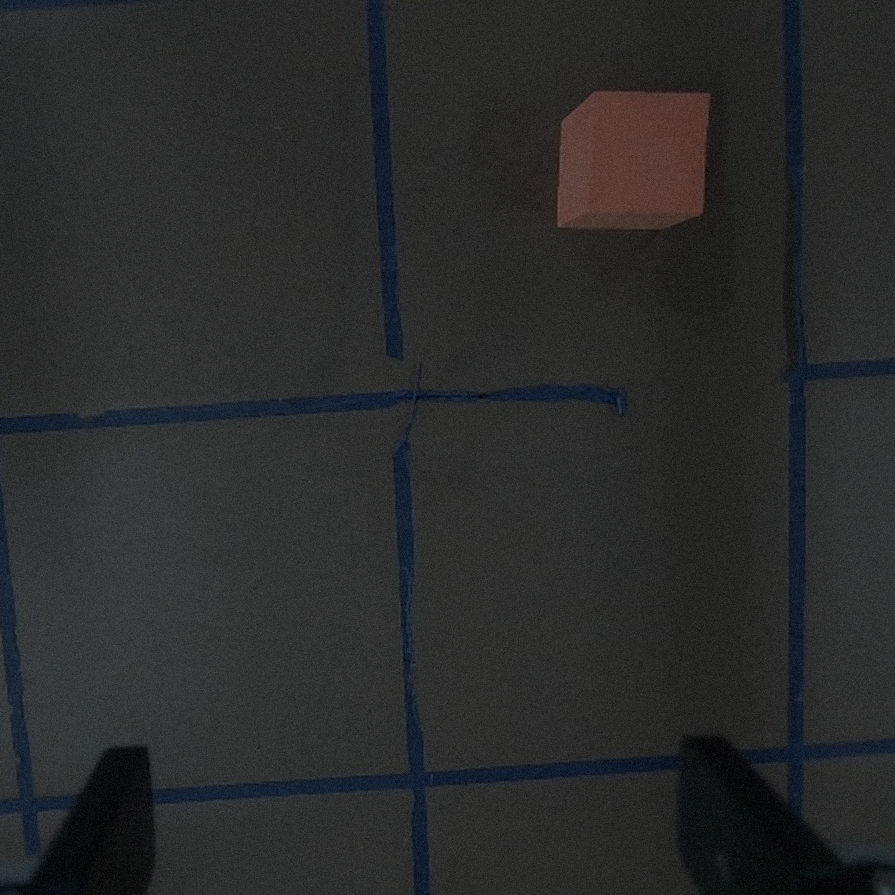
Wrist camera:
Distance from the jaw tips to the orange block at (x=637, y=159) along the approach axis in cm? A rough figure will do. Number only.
30
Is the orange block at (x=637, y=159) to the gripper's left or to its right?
right
